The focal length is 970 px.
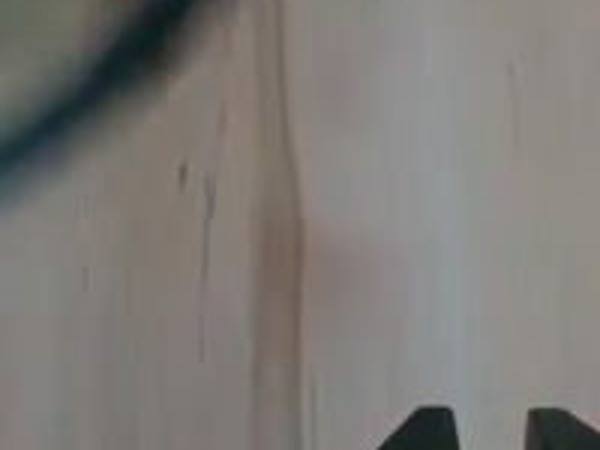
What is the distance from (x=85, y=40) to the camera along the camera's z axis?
228mm

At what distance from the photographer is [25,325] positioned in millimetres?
204

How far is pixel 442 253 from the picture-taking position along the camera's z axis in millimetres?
211

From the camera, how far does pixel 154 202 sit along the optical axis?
8.42 inches

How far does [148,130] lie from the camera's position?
220mm

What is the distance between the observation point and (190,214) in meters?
0.213

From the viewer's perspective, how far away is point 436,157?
0.719 feet

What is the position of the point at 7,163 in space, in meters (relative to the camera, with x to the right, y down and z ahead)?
(-0.061, -0.013, 0.216)

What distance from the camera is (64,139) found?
0.718 feet

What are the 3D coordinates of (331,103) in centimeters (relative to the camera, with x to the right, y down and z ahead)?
(0.8, -2.7, 22.3)

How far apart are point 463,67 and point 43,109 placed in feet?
0.310

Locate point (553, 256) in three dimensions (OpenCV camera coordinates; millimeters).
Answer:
(56, 7, 211)

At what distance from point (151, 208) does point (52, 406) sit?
4.6 centimetres

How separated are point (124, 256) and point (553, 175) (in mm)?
96

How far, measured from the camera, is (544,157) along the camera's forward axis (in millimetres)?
220
